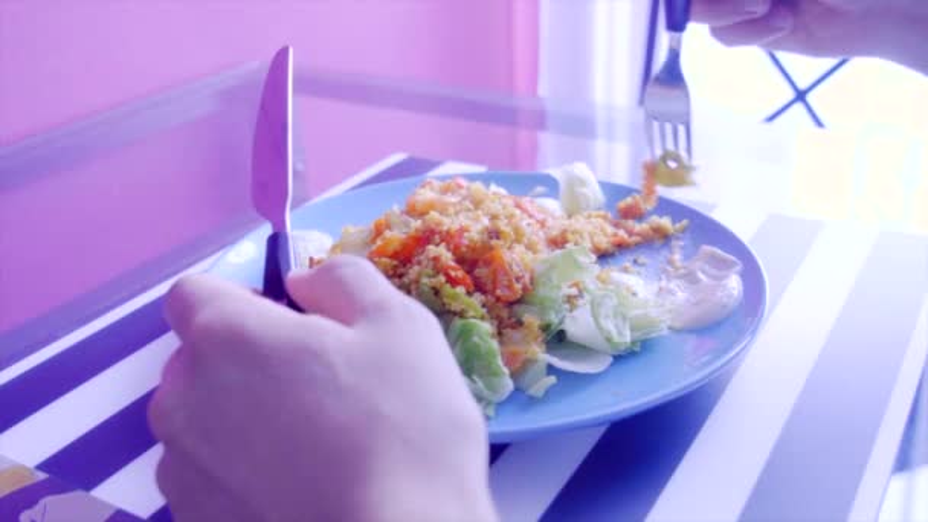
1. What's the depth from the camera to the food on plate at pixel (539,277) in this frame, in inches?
About 28.5 inches.
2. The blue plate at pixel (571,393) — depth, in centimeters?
Depth: 67.7 centimeters.
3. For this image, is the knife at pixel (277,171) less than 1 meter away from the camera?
Yep
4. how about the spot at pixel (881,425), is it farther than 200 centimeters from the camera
Nope
